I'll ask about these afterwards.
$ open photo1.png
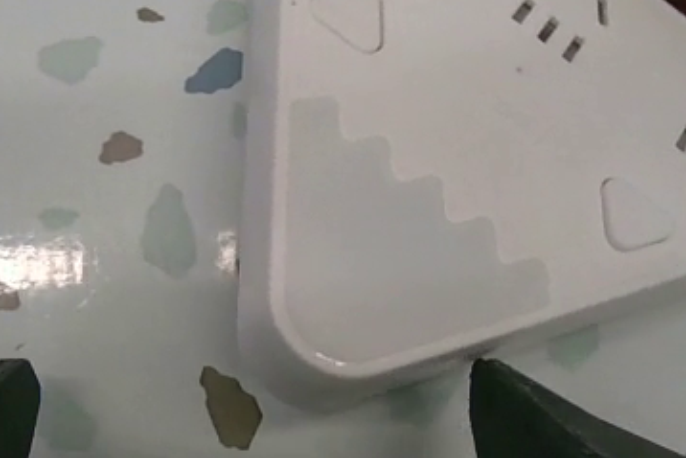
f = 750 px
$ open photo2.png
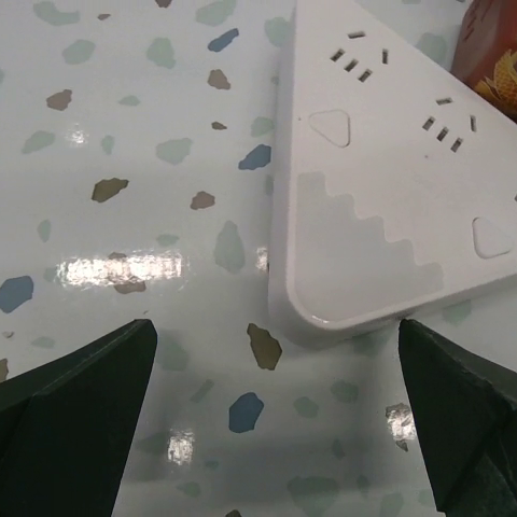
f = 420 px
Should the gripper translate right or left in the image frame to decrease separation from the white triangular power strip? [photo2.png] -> Right.
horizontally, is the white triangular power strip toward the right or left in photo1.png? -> Right.
